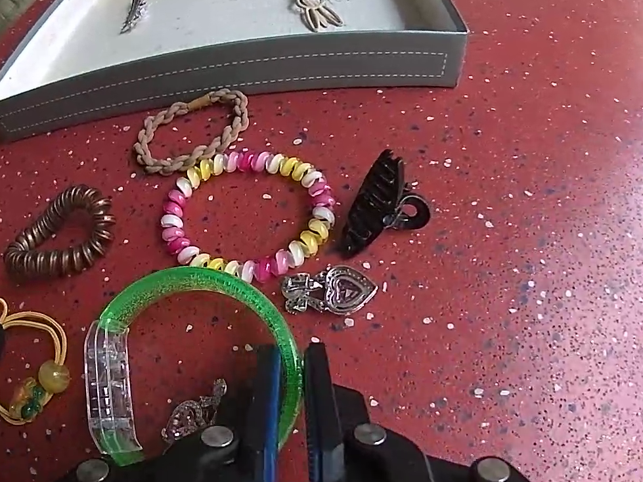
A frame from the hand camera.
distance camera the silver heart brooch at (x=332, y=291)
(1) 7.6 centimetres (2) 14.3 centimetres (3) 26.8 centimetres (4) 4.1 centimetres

2

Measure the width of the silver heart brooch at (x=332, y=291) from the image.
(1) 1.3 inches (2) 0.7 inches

2

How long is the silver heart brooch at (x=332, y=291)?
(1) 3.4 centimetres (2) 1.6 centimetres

1

